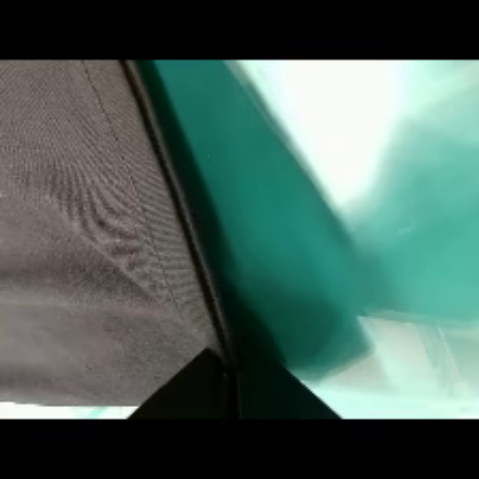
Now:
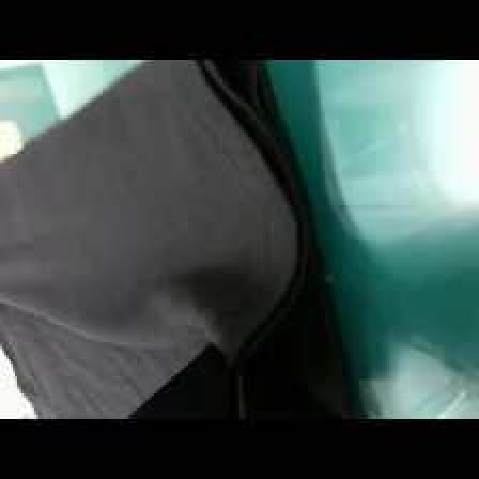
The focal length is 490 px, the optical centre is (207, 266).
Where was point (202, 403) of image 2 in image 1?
on the gripper
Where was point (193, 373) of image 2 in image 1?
on the gripper
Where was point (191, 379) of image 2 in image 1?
on the gripper
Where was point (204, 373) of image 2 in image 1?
on the gripper
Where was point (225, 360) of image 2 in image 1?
on the gripper
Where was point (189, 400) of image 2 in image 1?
on the gripper
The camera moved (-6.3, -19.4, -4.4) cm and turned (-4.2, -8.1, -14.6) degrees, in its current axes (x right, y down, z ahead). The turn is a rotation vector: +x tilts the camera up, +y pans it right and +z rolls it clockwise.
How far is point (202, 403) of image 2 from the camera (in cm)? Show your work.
Same point in image 1: it moves with the camera, so can't triangulate
Depth by eye ~ 11.2 cm
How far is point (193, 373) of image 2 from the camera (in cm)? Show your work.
Same point in image 1: it moves with the camera, so can't triangulate
Depth by eye ~ 12.9 cm
